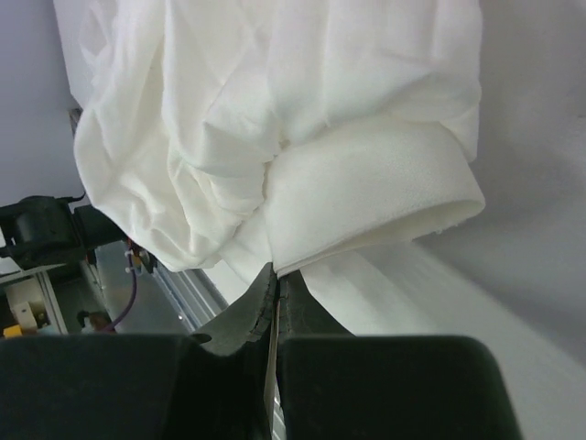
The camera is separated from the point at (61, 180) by 73.5 cm.
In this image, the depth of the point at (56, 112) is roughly 65.7 cm.
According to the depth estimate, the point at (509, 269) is 13.3 cm from the camera.
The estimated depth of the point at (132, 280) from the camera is 65.4 cm.
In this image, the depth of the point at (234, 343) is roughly 7.0 cm.
